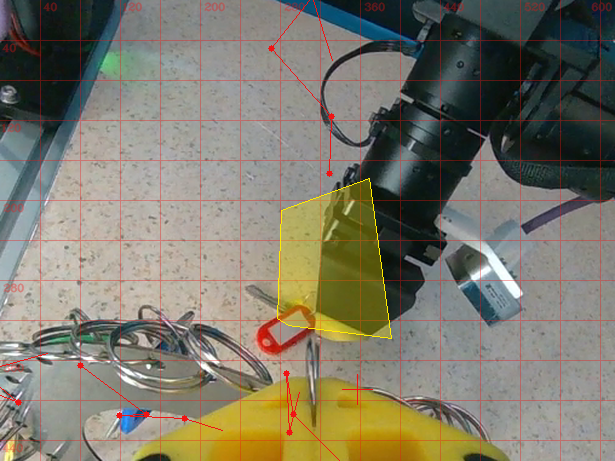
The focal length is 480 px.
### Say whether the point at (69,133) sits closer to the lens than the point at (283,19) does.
Yes.

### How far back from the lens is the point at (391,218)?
247 millimeters.

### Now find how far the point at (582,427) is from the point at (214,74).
462 millimeters.

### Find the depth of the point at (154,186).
357 millimeters.

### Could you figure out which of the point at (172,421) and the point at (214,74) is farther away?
The point at (214,74).

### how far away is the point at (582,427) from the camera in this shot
395 millimeters.

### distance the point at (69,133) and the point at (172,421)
226 millimeters.

